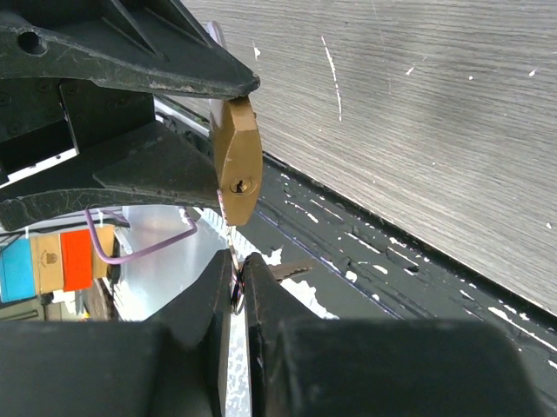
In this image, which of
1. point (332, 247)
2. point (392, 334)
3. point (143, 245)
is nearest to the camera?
point (392, 334)

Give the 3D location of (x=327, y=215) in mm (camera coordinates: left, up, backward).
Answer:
(-47, -6, -370)

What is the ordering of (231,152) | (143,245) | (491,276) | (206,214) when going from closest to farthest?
(231,152) → (491,276) → (206,214) → (143,245)

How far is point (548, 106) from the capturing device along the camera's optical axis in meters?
0.231

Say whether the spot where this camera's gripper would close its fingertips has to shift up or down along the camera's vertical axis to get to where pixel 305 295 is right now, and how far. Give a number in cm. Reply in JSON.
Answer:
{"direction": "down", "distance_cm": 7.3}

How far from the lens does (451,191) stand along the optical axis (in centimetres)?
27.8

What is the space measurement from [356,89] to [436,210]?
120mm

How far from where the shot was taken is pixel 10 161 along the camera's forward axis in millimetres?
175

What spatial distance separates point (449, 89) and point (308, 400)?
0.284 meters

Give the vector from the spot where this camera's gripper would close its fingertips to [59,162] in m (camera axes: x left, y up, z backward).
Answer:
(0.095, 0.043, -0.034)

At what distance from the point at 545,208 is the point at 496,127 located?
0.057 meters

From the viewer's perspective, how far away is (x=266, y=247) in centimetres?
44.1

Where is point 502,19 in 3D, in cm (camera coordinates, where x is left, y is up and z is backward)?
(-13.6, 11.5, -24.1)

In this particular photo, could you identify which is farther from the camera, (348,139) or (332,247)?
(332,247)

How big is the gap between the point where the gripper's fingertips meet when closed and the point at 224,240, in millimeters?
370

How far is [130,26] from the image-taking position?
0.143 m

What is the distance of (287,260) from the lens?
1.364 feet

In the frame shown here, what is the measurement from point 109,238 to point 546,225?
0.859 meters

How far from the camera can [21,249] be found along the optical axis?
735 mm

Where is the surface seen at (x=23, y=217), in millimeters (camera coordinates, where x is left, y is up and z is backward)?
(124, -4, -171)

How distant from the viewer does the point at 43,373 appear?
1.13 inches

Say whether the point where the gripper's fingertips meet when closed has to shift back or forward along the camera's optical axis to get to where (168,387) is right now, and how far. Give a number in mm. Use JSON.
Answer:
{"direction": "back", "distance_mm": 111}

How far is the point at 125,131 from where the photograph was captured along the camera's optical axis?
0.204m

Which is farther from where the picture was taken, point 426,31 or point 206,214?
point 206,214

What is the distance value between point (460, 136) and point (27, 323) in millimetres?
285

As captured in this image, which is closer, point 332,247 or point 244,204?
point 244,204

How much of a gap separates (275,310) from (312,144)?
0.302m
